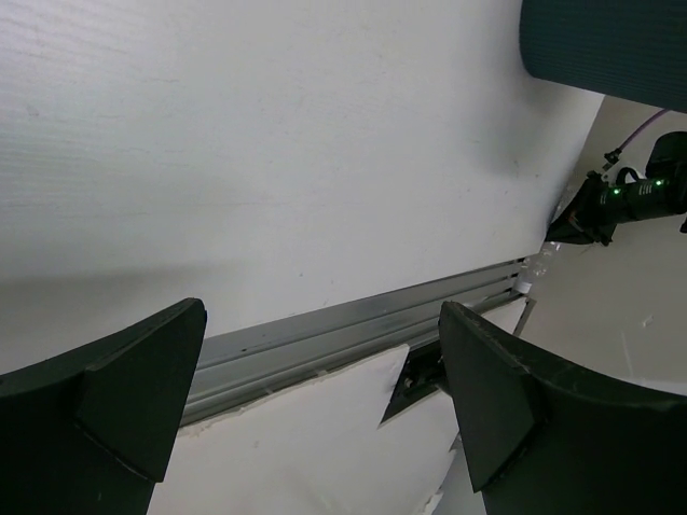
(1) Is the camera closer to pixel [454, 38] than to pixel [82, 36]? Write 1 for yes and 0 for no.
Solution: 0
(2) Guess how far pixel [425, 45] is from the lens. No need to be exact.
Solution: 31 cm
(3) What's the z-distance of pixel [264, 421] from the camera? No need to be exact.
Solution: 35 cm
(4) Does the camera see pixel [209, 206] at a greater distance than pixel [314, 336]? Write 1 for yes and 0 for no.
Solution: 0
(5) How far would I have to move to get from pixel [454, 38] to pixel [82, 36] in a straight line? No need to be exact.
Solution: 27 cm
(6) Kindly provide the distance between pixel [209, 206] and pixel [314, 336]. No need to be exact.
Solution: 18 cm
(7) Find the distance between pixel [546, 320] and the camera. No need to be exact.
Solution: 78 cm
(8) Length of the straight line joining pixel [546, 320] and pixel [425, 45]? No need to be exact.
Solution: 63 cm
